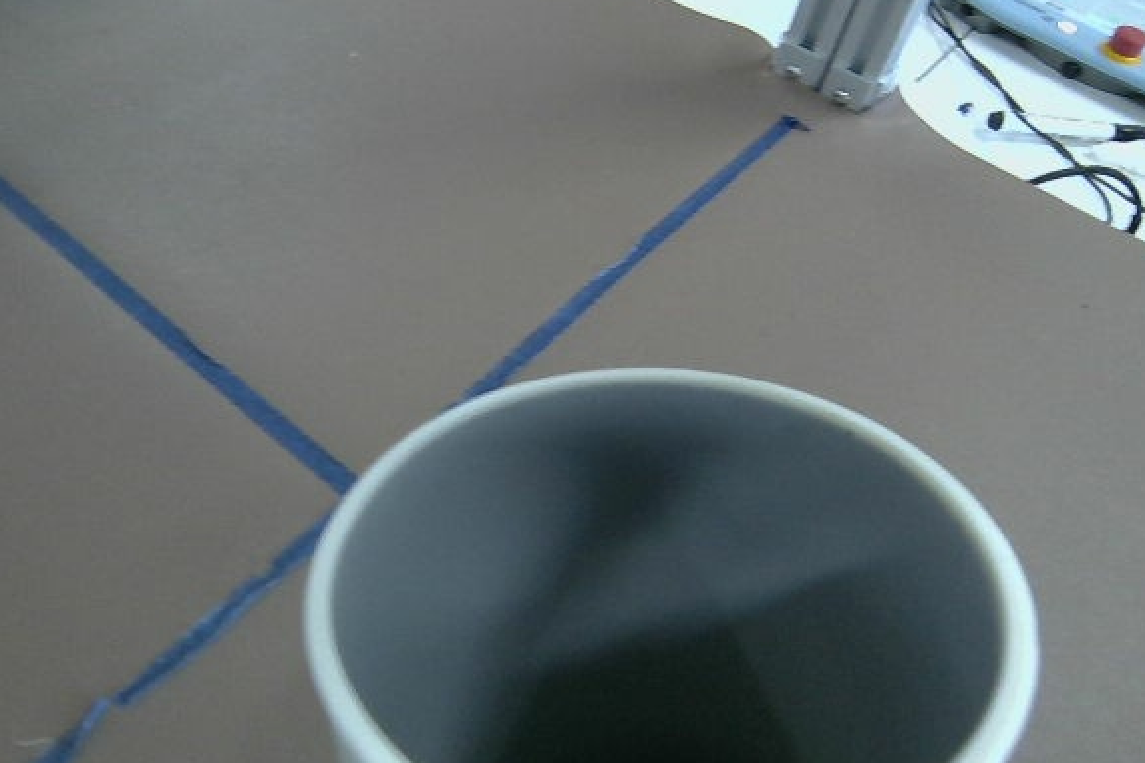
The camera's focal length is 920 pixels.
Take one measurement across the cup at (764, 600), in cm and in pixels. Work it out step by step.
Actual size ~ 8.5 cm
Edges: (307, 600), (1030, 600)
Size in the image = 1030 - 307 = 723 px
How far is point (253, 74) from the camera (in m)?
0.510
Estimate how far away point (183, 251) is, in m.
0.421
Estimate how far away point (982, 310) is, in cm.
45.5
